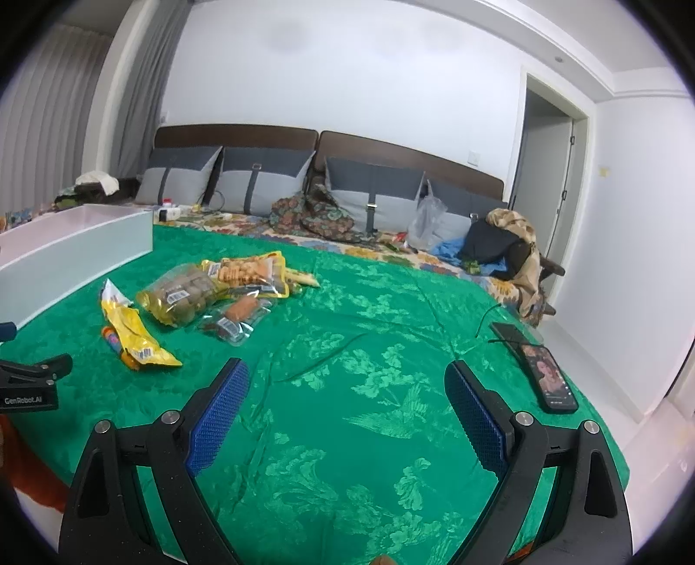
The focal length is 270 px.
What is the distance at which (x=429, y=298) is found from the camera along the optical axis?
57.2cm

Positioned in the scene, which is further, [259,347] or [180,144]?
[180,144]

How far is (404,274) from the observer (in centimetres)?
70.1

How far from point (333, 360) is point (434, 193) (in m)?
1.452

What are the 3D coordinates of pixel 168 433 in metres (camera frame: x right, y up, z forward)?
(-0.051, -0.042, 0.057)

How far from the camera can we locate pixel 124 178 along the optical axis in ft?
4.672

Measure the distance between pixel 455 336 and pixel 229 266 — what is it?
406 millimetres

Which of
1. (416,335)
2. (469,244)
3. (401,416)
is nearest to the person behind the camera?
(401,416)

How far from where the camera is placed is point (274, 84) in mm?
1422

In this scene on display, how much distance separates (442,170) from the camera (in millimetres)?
1535

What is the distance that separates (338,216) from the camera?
4.459 ft

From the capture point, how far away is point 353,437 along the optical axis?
22.1cm

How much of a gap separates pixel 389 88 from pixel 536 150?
184.1 cm

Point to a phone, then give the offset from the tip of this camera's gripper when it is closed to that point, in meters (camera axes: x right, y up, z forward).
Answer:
(549, 378), offset (0.330, -0.110, 0.189)

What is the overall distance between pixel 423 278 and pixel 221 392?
0.677 meters

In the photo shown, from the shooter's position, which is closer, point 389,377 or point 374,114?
point 389,377

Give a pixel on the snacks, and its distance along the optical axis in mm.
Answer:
(182, 296), 300 mm

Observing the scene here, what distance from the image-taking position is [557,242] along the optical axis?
1908 millimetres

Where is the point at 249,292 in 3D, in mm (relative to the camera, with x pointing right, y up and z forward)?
(-144, -7, 396)
